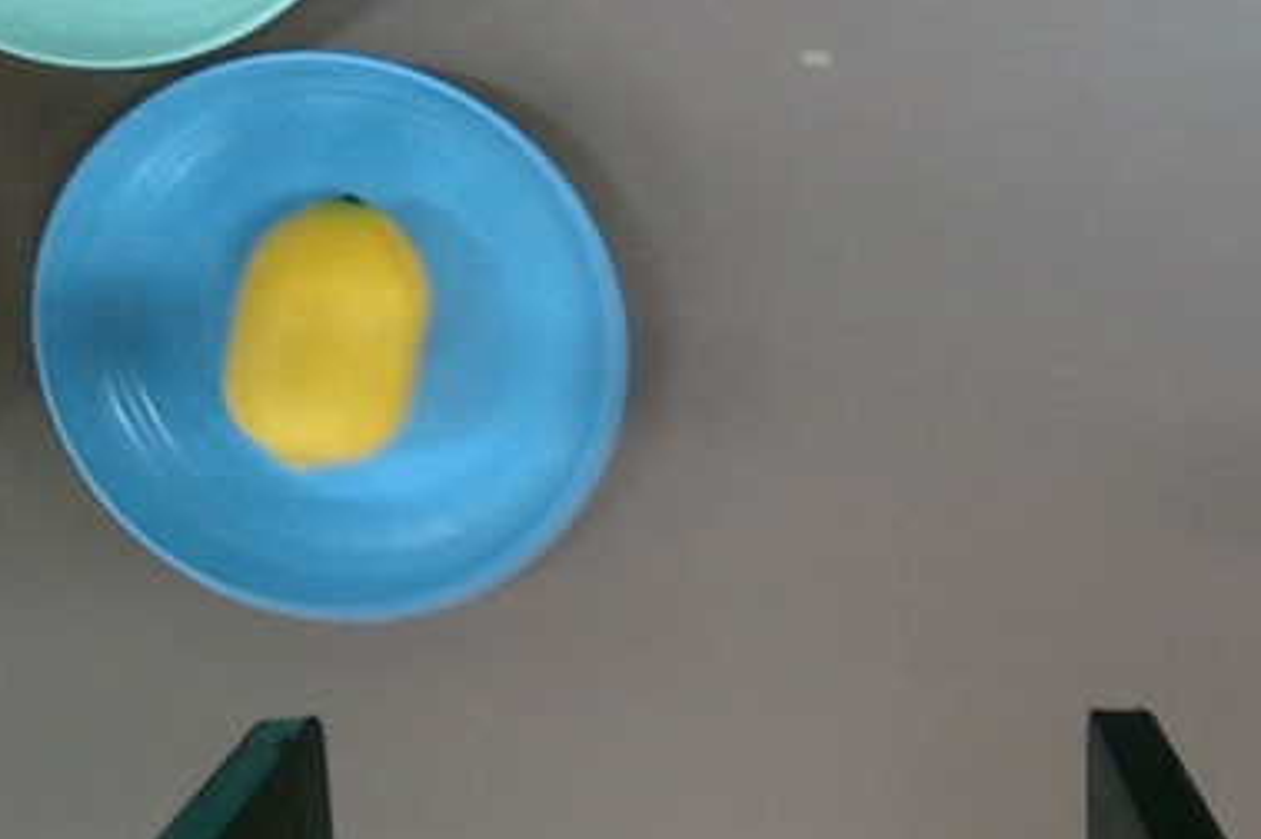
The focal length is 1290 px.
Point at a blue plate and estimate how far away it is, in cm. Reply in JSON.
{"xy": [494, 464], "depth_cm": 45.4}
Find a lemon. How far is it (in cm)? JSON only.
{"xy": [331, 314], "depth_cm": 39.9}
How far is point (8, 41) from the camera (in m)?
0.409
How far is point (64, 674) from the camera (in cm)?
48.6
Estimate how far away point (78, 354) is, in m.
0.433
